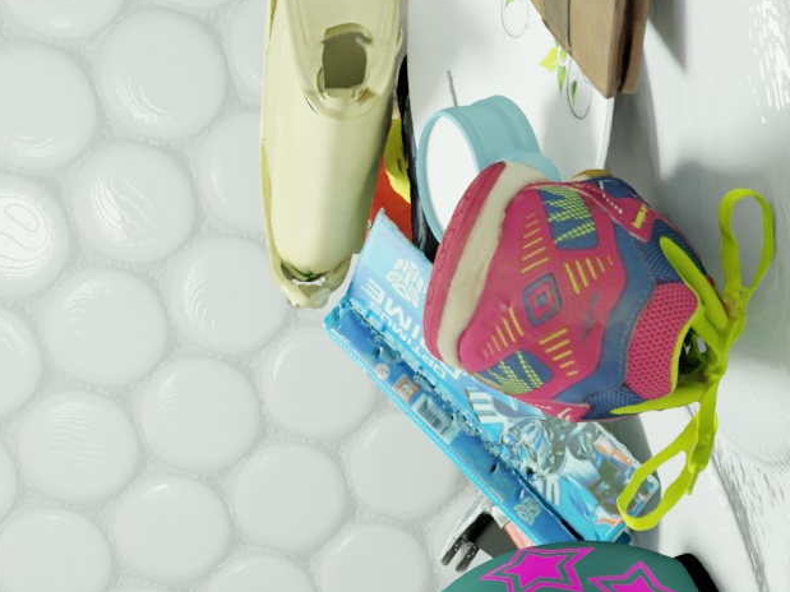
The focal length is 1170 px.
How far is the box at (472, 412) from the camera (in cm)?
75.1
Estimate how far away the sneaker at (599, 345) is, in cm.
43.2
